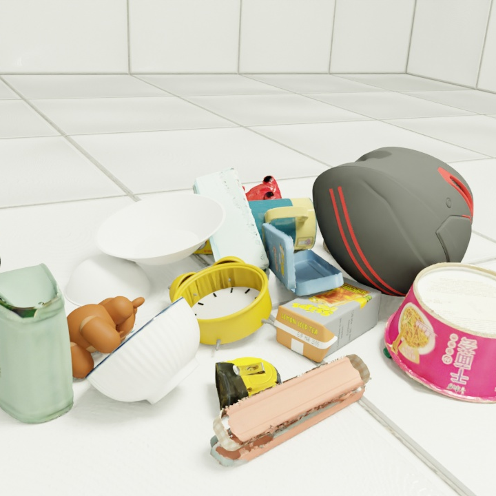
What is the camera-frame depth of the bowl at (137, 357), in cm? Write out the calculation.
Opposite edges: (101, 393), (193, 311)
Actual size across the line of sight ≈ 11.9 cm
Size in the image = √((193 - 101)² + (393 - 311)²) = 123 px
Focal length ≈ 630 px
Distance = focal length · actual size / size in the image = 630 · 11.9 / 123 = 61.0 cm
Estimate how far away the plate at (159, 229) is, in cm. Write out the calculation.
Opposite edges: (96, 245), (224, 216)
Actual size across the line of sight ≈ 17.5 cm
Size in the image = √((224 - 96)² + (245 - 216)²) = 131 px
Distance = focal length · actual size / size in the image = 630 · 17.5 / 131 = 84.2 cm
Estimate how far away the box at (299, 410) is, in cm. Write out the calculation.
Opposite edges: (211, 448), (368, 368)
Actual size across the line of sight ≈ 16.7 cm
Size in the image = √((368 - 211)² + (448 - 368)²) = 176 px
Distance = focal length · actual size / size in the image = 630 · 16.7 / 176 = 59.8 cm
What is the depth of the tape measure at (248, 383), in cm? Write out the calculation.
Opposite edges: (217, 395), (277, 369)
Actual size across the line of sight ≈ 6.4 cm
Size in the image = √((277 - 217)² + (395 - 369)²) = 65 px
Distance = focal length · actual size / size in the image = 630 · 6.4 / 65 = 62.0 cm
